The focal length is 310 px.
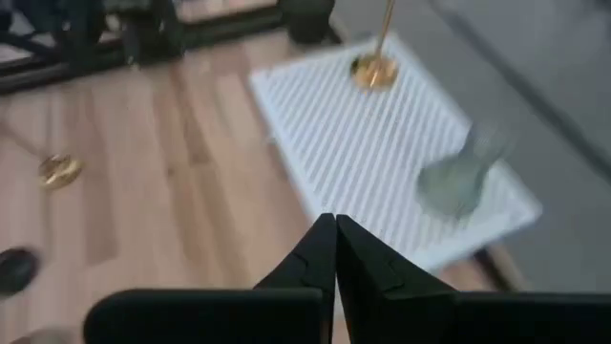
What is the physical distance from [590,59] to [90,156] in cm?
245.9

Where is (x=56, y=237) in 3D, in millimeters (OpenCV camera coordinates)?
(-379, 96, 468)

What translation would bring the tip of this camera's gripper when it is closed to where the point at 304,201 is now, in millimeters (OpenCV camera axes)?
(-13, 11, 228)

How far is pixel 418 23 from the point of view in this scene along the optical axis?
1953mm

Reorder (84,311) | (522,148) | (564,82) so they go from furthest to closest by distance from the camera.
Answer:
(564,82) > (522,148) > (84,311)

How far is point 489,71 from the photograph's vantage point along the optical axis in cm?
174.5

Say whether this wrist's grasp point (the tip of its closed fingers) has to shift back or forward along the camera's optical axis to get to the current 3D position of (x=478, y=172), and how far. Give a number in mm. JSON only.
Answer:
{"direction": "forward", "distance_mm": 186}

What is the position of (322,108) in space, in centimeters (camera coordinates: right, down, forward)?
(2.1, -8.5, 40.1)

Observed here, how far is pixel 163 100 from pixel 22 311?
39.3 centimetres

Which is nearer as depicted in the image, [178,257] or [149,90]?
[178,257]

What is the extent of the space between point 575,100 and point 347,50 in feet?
5.975

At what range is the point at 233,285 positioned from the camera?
43.9 cm

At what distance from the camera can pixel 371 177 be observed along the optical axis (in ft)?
1.158

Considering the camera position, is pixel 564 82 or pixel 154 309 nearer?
pixel 154 309

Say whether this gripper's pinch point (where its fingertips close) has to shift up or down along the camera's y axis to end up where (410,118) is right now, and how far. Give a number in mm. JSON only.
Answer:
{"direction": "up", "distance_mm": 90}

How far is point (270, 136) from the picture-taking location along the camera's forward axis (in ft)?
1.864

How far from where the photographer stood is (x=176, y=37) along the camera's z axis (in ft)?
2.126

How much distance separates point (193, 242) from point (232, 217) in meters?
0.068

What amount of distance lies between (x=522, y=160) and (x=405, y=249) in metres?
1.482

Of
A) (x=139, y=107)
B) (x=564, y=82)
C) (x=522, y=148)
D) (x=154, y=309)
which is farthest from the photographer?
(x=564, y=82)

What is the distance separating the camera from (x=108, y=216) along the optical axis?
1.595 ft

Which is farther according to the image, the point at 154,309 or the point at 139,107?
the point at 139,107

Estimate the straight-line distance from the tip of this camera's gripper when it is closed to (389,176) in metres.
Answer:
0.260

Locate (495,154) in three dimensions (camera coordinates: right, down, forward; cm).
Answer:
(16.7, -1.7, 27.1)

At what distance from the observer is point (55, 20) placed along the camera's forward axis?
1.037 ft

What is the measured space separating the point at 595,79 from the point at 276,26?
1953mm

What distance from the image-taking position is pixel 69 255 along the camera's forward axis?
1.491 feet
